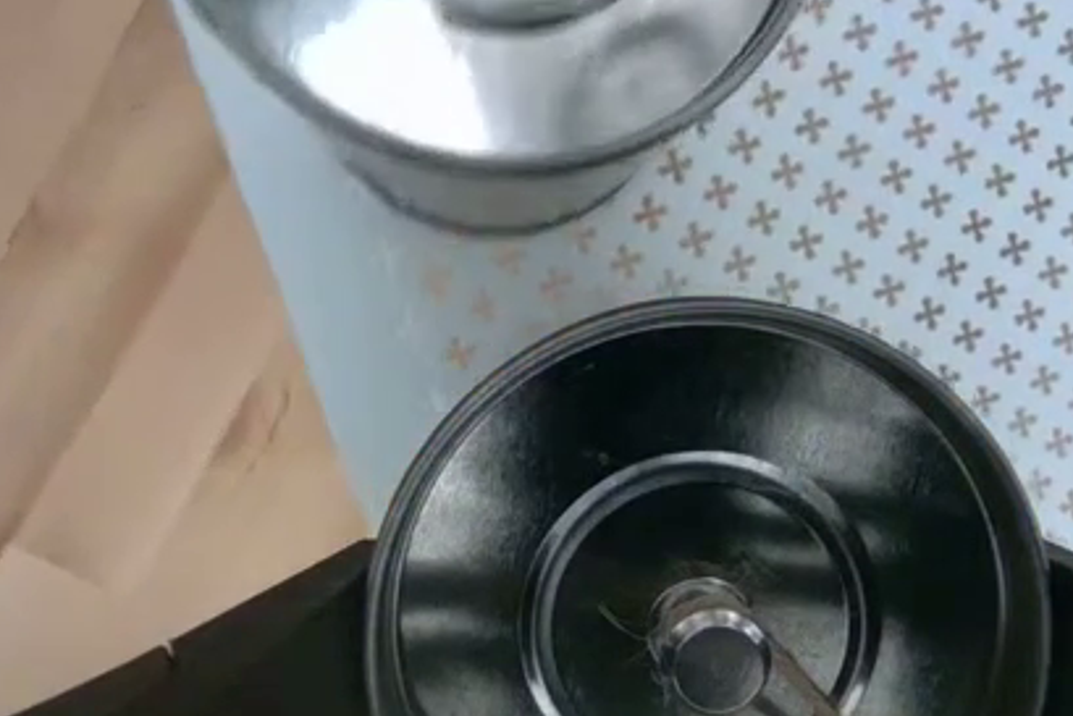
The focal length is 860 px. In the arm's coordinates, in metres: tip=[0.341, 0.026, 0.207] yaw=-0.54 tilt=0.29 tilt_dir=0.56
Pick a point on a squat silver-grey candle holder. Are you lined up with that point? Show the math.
Squat silver-grey candle holder: pixel (714, 646)
Where the gripper would land: (692, 571)
Error right in the image ≈ -0.003 m
Error up in the image ≈ -0.002 m
Image right, in the arm's axes = (cos(yaw), sin(yaw)) = (cos(-0.54), sin(-0.54)) = (0.858, -0.514)
Image up, in the arm's axes = (-sin(yaw), cos(yaw)) = (0.514, 0.858)
Move = error right × image right + error up × image up = -0.003 × (0.858, -0.514) + (-0.002) × (0.514, 0.858) = (-0.004, 0.000) m
Target = tip + move = (0.341, 0.026) + (-0.004, 0.000) = (0.337, 0.026) m
Length of the move = √((-0.004)² + 0.000²) = 0.004 m
Lined up (within 0.02 m)? 0.004 < 0.02, so yes
